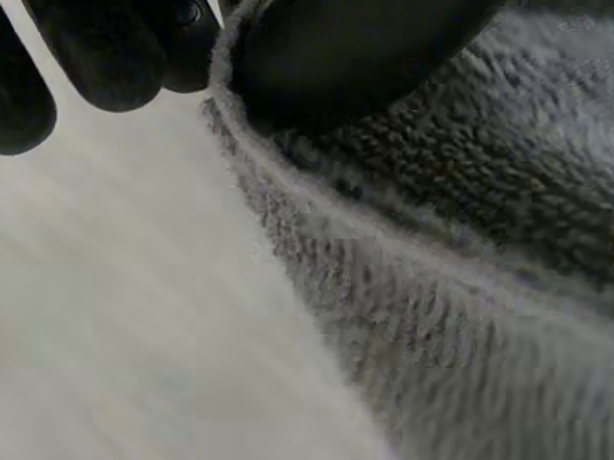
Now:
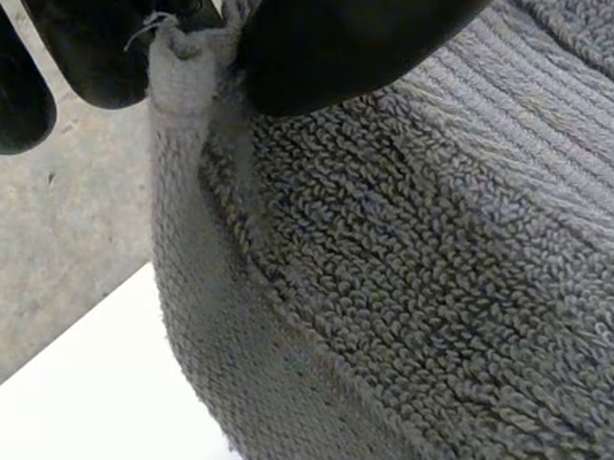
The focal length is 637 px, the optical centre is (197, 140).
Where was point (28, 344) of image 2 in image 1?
out of view
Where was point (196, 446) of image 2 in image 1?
out of view
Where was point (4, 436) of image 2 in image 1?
out of view
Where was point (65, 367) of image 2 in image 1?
out of view
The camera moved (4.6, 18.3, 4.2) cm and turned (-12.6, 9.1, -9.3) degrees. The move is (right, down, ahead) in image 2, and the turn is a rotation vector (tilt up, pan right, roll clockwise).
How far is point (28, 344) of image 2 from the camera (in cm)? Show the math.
Match in image 1: out of view, so can't triangulate
Depth by eye ≈ 46.7 cm
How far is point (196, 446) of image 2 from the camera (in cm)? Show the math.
Match in image 1: out of view, so can't triangulate
Depth by eye ≈ 30.8 cm
